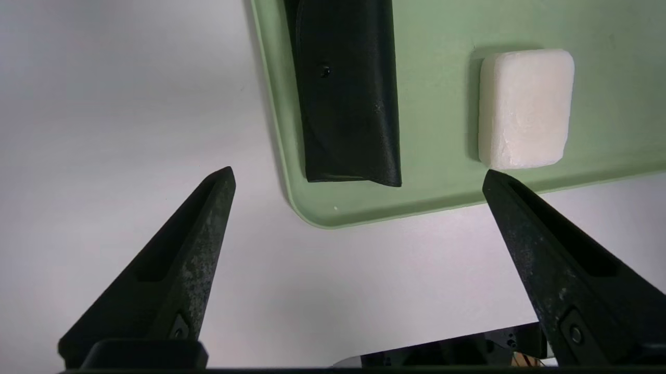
Looking at the image, the white soap-like block @ <526, 89> is positioned relative to the tray @ <449, 31> in this vertical direction: down.
Answer: to be horizontally centred in the photo, the white soap-like block @ <526, 89> moves left.
